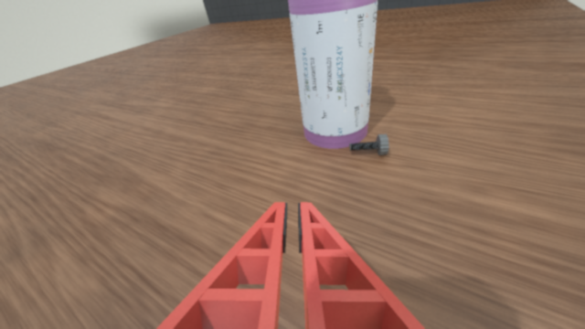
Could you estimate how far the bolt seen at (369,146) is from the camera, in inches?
Maybe 8 inches.

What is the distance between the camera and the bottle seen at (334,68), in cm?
Estimated at 18 centimetres.

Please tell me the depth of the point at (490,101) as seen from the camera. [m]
Approximately 0.26 metres.

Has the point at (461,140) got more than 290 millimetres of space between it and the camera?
No.

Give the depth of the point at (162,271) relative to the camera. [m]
Depth: 0.15 metres.

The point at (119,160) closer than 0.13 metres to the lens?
No.

